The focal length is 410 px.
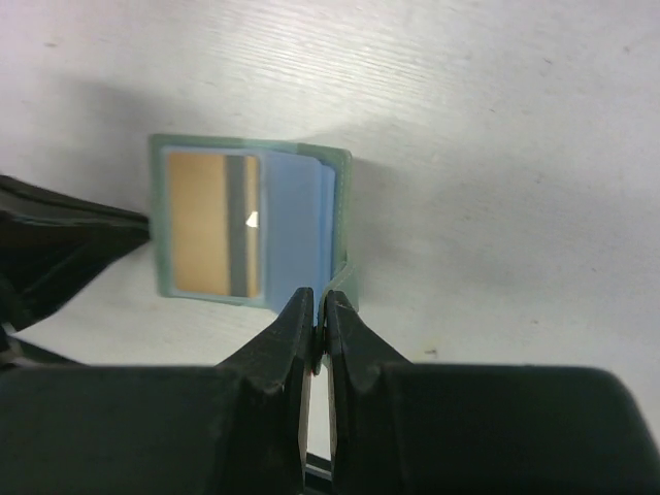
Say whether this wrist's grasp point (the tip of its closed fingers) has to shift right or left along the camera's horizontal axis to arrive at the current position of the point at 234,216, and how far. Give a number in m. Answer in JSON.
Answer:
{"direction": "left", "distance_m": 0.051}

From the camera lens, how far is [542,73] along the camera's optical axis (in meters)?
0.20

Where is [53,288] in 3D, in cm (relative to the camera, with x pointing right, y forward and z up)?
(-14.6, 21.4, -2.2)

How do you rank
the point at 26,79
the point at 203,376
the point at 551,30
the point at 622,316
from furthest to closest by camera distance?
the point at 26,79 > the point at 622,316 > the point at 551,30 > the point at 203,376

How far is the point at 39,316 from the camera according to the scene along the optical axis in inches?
8.14

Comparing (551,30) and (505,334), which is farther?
(505,334)

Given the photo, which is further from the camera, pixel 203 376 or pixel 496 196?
pixel 496 196

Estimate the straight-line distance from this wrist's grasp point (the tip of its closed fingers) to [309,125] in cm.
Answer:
11.4

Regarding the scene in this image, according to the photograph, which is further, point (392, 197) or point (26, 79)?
point (26, 79)

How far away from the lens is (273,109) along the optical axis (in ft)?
0.74

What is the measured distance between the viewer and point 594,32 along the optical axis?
188mm

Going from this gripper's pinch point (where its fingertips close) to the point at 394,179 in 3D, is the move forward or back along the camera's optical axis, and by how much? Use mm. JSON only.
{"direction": "forward", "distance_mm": 74}

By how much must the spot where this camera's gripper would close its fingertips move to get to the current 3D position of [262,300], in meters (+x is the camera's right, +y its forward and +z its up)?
(-0.037, 0.101, -0.015)

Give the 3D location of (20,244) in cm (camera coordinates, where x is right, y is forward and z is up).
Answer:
(-14.5, 18.9, 0.1)

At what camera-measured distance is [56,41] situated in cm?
23.7

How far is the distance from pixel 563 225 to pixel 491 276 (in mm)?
46

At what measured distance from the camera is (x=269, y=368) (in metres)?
0.07

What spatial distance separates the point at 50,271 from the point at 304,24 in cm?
18.4

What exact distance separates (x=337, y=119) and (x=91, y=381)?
206 mm

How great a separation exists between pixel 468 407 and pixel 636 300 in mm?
243

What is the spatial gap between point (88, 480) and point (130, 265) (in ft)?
0.88

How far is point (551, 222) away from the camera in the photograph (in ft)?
0.70

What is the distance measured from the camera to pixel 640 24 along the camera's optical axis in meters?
0.18

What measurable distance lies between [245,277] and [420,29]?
16.6cm

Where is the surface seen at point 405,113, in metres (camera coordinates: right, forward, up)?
(0.041, 0.213, 0.070)

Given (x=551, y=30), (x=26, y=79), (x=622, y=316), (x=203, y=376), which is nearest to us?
(x=203, y=376)

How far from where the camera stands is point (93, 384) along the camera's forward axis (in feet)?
0.11
